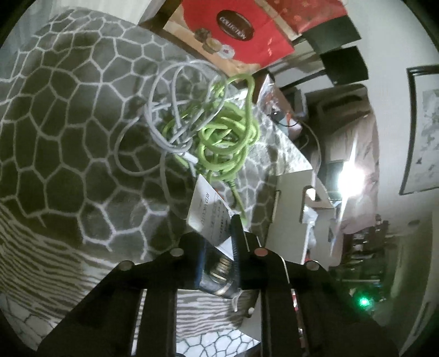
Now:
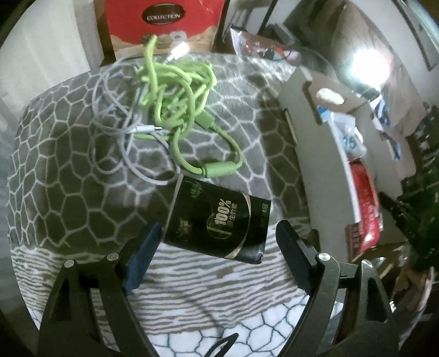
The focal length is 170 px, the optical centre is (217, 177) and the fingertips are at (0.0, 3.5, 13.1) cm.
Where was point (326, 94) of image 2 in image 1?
[309, 191]
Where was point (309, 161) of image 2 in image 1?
[277, 240]
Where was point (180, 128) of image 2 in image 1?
[213, 172]
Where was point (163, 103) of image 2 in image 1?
[209, 138]
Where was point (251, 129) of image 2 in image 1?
[252, 196]
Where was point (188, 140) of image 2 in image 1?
[210, 184]
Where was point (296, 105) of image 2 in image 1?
[290, 197]
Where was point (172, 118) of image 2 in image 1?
[215, 164]
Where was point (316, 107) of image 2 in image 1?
[304, 205]
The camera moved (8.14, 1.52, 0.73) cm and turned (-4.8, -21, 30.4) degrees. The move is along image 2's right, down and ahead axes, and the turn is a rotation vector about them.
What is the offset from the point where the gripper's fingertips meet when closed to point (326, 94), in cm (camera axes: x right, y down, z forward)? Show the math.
Match in image 1: (309, 191)
Lens distortion: too large to triangulate
Depth by eye ≈ 19.1 cm
Right of the camera ≈ 16.0 cm
Down from the camera ≈ -12.3 cm
From the fingertips = (right, down, depth) − fingertips = (16.0, -12.3, 19.1) − (0.0, 3.5, 13.1) = (16.0, -15.8, 6.0) cm
Between the fingers? no
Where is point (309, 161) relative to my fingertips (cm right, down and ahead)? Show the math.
Match in image 1: (277, 240)
Lens distortion: noticeable, but triangulation still works here
With the camera's turn undone = (277, 240) rotated by (4.8, 21, -30.4) degrees = (385, 172)
Parallax in x = 385 − 309 = 76 px
Pixels from centre = 385 − 217 = 168 px
Depth = (focal length × move right − pixels from centre × move ahead) ÷ parallax = (170 × 8.14 − 168 × 0.73) ÷ 76 = (1383.8 − 122.64) ÷ 76 = 1261.16 ÷ 76 = 16.6 cm
Right of the camera ≈ 10.0 cm
Down from the camera ≈ -1.8 cm
From the fingertips = (right, down, depth) − fingertips = (10.0, -1.8, 16.6) − (0.0, 3.5, 13.1) = (10.0, -5.3, 3.5) cm
Between the fingers? no
